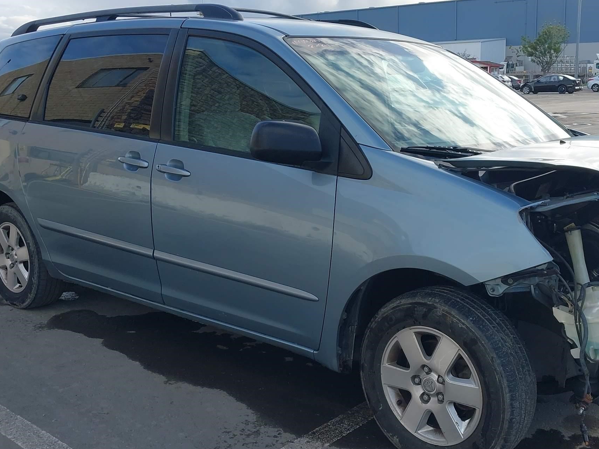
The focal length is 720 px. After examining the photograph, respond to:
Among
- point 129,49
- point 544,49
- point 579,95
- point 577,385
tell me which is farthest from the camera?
point 544,49

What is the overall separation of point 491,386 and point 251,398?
1.46 meters

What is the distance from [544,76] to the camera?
51.5 m

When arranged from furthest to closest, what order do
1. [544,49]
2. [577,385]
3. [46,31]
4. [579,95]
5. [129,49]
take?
[544,49] → [579,95] → [46,31] → [129,49] → [577,385]

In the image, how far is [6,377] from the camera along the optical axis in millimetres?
4152

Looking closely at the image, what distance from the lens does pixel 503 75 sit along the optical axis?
186 ft

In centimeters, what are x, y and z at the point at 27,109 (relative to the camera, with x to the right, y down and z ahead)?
(-179, -76, 495)

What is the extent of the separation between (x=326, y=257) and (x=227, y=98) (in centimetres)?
107

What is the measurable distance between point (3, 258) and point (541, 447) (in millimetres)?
3932

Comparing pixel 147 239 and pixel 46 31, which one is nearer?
pixel 147 239

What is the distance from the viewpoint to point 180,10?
4302 mm

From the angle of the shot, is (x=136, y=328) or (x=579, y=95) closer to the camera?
(x=136, y=328)

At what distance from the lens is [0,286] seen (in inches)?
212

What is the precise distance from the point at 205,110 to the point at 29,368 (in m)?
1.83

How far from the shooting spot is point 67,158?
177 inches

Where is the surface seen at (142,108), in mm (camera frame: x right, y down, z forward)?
(-860, -640, 4081)

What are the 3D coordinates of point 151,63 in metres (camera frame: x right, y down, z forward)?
(-0.81, -0.89, 4.09)

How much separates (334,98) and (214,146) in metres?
0.73

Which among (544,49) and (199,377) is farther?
(544,49)

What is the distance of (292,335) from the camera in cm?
348

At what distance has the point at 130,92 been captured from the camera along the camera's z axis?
13.8 feet

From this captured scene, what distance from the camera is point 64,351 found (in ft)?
14.8

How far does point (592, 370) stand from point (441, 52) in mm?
2316
